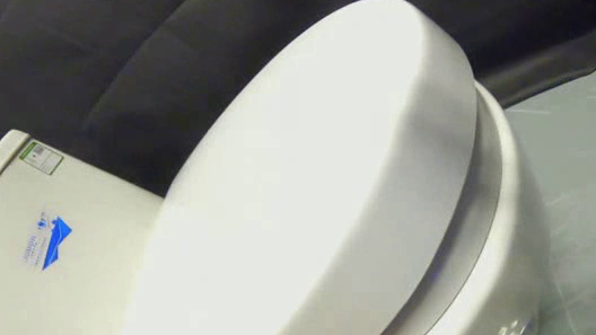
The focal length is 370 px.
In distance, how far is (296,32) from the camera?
1.994 ft

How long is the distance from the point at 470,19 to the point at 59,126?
0.91m

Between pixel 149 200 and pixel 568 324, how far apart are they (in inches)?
24.70

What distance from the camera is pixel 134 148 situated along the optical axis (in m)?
0.81

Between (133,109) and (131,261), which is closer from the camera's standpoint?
(131,261)

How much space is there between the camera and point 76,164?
0.51m

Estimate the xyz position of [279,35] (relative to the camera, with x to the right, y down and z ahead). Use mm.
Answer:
(-38, -269, 617)

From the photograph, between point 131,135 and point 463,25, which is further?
point 131,135

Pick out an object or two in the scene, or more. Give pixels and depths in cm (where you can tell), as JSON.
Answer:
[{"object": "toilet bowl", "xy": [492, 274]}, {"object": "white cistern", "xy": [29, 274], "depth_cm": 36.1}, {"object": "toilet lid", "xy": [300, 206]}]

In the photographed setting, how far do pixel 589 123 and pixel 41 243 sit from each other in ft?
2.68

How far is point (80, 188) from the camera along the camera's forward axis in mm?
490

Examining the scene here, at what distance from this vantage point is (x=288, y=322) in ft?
0.34

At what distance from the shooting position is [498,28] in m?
0.55

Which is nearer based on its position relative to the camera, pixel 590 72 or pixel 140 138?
pixel 590 72

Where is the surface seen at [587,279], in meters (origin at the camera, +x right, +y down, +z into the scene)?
(0.358, 0.140, 0.335)

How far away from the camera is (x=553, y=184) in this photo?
1.472 ft

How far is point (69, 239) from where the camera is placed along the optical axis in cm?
42.9

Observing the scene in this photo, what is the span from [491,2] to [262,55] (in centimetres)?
41.4
